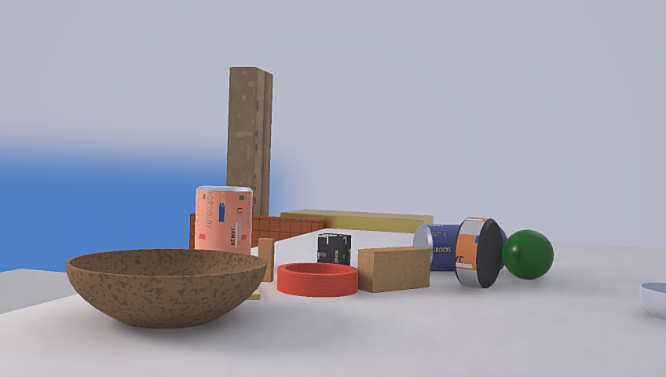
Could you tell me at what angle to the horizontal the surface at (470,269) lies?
Approximately 66 degrees.
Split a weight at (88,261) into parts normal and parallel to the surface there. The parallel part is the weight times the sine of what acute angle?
Approximately 80 degrees.
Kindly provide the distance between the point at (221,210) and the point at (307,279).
Approximately 0.185 m.
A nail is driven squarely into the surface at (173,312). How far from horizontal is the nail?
Approximately 48 degrees.
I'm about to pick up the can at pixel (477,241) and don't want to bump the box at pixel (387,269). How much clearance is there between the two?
Approximately 0.027 m.
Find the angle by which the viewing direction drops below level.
Approximately 1 degree.
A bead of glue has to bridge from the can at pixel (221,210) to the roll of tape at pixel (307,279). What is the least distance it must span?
Approximately 0.094 m.
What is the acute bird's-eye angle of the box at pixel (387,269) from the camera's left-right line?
Approximately 36 degrees.
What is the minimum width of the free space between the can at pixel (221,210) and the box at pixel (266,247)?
Approximately 0.057 m.
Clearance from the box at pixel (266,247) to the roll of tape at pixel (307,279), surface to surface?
Approximately 0.020 m.
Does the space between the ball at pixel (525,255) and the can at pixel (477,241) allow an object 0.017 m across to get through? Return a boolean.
True
